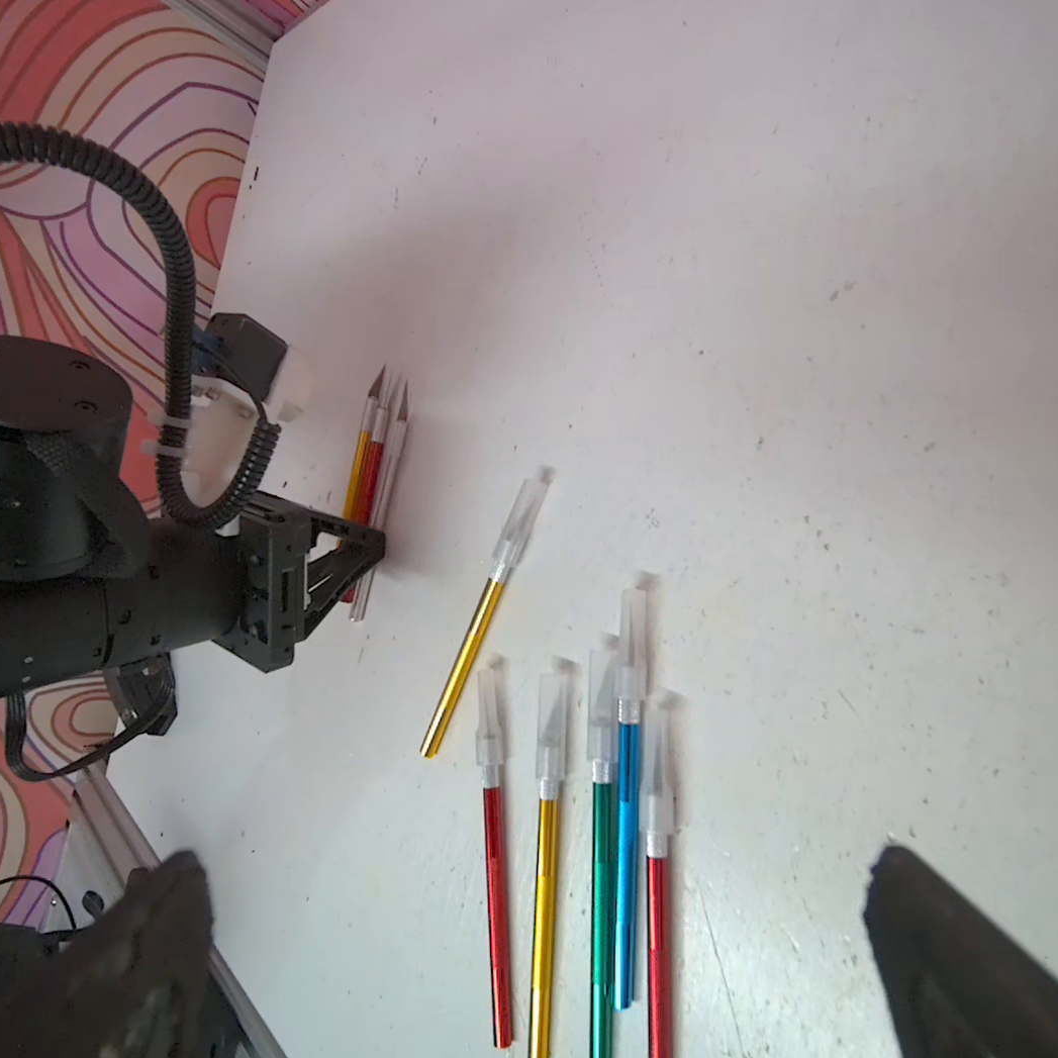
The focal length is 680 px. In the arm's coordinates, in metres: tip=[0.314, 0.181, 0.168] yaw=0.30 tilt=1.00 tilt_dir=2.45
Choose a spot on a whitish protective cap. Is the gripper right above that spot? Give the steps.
Whitish protective cap: at (660, 781)
Going straight down, the gripper lands at: (881, 810)
Gap right in the image ~ -0.076 m
Gap up in the image ~ 0.005 m
Image right, in the arm's axes = (cos(yaw), sin(yaw)) = (cos(0.30), sin(0.30)) = (0.955, 0.296)
Image up, in the arm's axes = (-sin(yaw), cos(yaw)) = (-0.296, 0.955)
Move = gap right * image right + gap up * image up = -0.076 * (0.955, 0.296) + 0.005 * (-0.296, 0.955) = (-0.074, -0.018) m
New position = tip + move = (0.314, 0.181) + (-0.074, -0.018) = (0.240, 0.163) m
Length of the move = sqrt((-0.074)**2 + (-0.018)**2) = 0.076 m
Lined up (within 0.02 m)? 0.076 >= 0.02, so no
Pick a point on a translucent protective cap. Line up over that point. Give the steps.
Translucent protective cap: at (518, 523)
Going straight down, the gripper lands at: (881, 810)
Gap right in the image ~ -0.152 m
Gap up in the image ~ 0.113 m
Image right, in the arm's axes = (cos(yaw), sin(yaw)) = (cos(0.30), sin(0.30)) = (0.955, 0.296)
Image up, in the arm's axes = (-sin(yaw), cos(yaw)) = (-0.296, 0.955)
Move = gap right * image right + gap up * image up = -0.152 * (0.955, 0.296) + 0.113 * (-0.296, 0.955) = (-0.179, 0.063) m
New position = tip + move = (0.314, 0.181) + (-0.179, 0.063) = (0.135, 0.244) m
Length of the move = sqrt((-0.179)**2 + 0.063**2) = 0.190 m
Lined up before moving (within 0.02 m)? 0.190 >= 0.02, so no
